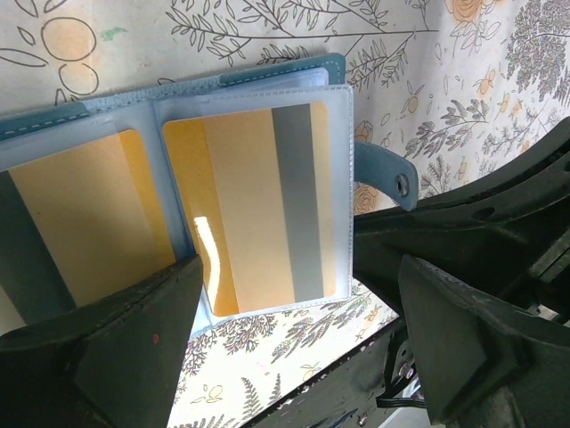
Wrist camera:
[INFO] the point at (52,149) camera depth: 104 mm
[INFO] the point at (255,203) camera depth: 148 mm
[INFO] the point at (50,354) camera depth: 62 mm
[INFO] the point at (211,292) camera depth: 159 mm
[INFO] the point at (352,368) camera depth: 277 mm
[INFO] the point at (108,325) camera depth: 82 mm
